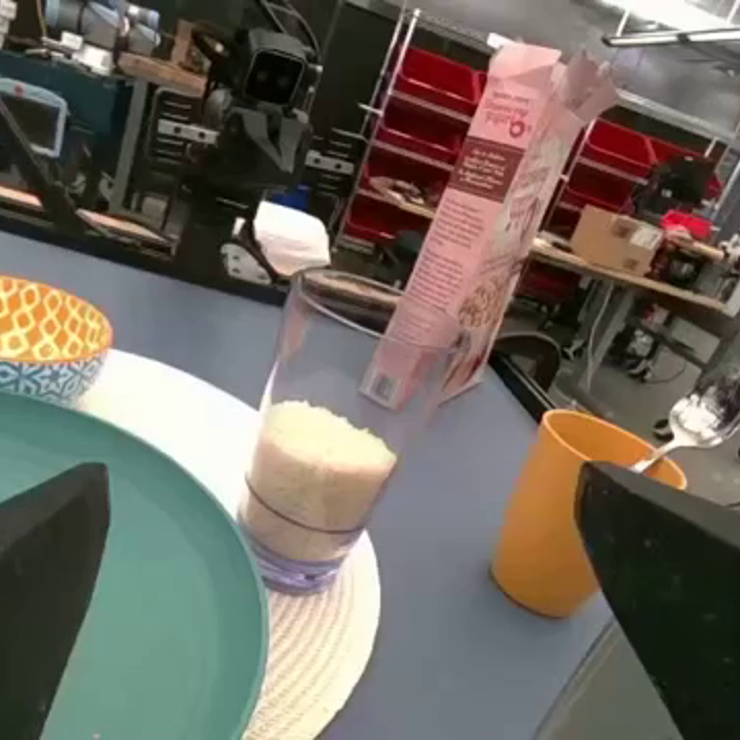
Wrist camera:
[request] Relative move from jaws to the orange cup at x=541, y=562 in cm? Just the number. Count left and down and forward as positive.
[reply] -13.5, 16.8, 20.7
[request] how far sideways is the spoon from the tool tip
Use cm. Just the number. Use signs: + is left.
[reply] -22.9
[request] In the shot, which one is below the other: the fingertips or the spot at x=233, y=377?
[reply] the fingertips
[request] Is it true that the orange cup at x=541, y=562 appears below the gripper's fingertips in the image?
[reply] yes
